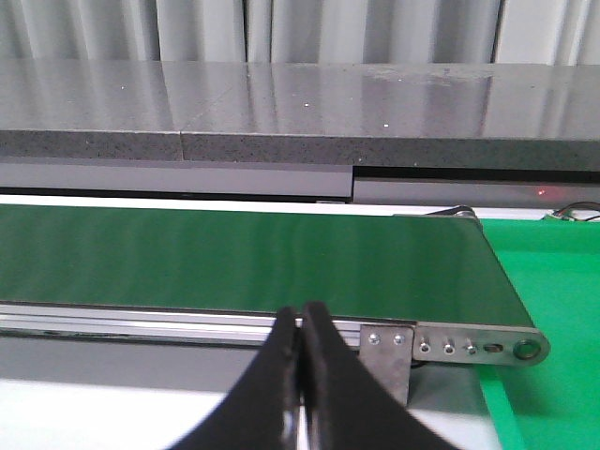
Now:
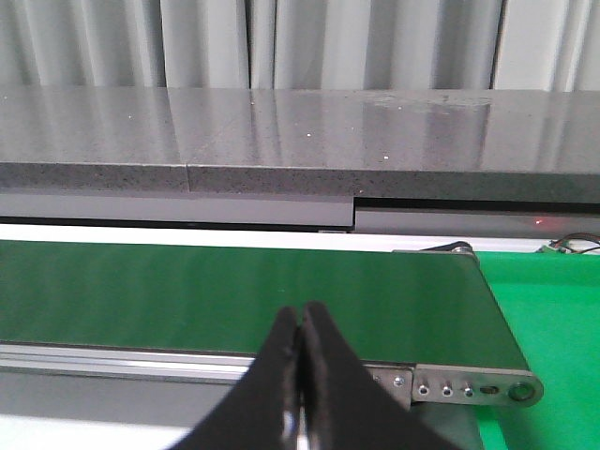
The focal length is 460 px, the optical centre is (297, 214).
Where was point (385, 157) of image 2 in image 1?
[385, 125]
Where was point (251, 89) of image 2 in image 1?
[248, 63]
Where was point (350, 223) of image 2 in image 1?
[348, 194]
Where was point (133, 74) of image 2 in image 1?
[126, 47]
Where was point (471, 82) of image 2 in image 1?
[471, 57]
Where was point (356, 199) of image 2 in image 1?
[355, 168]
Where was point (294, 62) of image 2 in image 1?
[292, 34]
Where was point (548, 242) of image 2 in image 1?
[551, 211]
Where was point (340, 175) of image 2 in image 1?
[339, 143]
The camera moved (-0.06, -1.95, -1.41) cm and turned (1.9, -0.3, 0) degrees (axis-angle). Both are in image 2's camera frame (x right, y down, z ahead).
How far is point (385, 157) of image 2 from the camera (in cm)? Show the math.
In image 1: (385, 125)
Lens distortion: small
With the camera's turn undone = (385, 125) rotated by (-1.9, 0.3, 0) degrees = (387, 141)
Parallax in y = 141 - 157 = -16 px
Pixels from centre = 141 - 214 = -73 px
Depth = (focal length · move down - pixels from centre · move ahead) / parallax = (460 · (-1.95) - (-73) · (-1.41)) / (-16) = (-897 - 102.93) / (-16) = -999.93 / (-16) = 62.5 cm
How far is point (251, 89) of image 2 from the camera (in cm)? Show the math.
In image 1: (248, 63)
Lens distortion: small
With the camera's turn undone = (248, 63) rotated by (-1.9, 0.3, 0) degrees = (251, 80)
Parallax in y = 80 - 89 = -9 px, too small to triangulate
Estimated depth ≈ 120.8 cm
